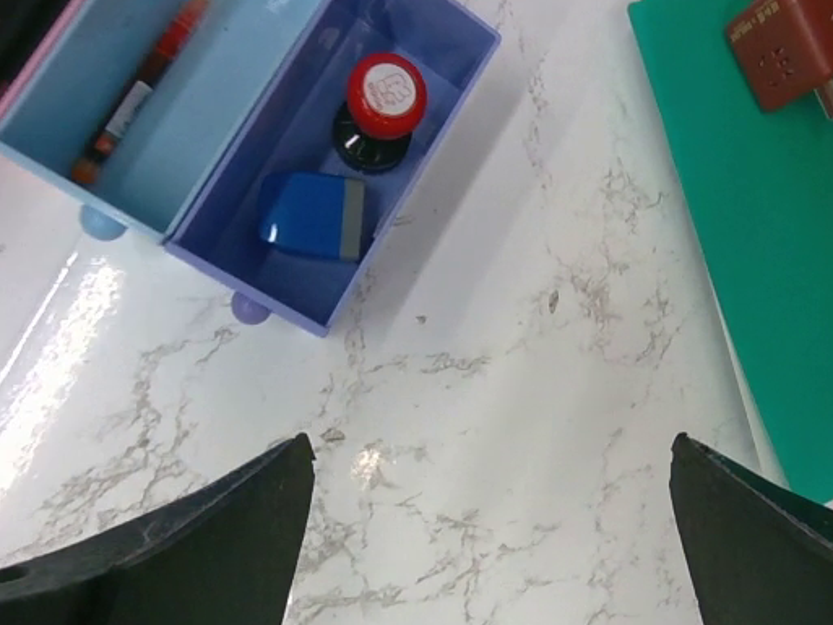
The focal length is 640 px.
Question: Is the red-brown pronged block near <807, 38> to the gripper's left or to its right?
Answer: The lateral correction needed for the red-brown pronged block near <807, 38> is to the right.

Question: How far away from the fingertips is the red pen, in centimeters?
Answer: From the fingertips, the distance to the red pen comes to 28.9 cm.

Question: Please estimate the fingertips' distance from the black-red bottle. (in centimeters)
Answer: Measured at the fingertips, my distance to the black-red bottle is 20.9 cm.

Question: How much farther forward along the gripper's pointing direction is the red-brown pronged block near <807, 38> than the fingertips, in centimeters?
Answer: The fingertips would draw even with the red-brown pronged block near <807, 38> after a forward move of 26.1 cm.

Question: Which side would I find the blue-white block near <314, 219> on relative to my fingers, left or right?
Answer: The lateral correction needed for the blue-white block near <314, 219> is to the left.

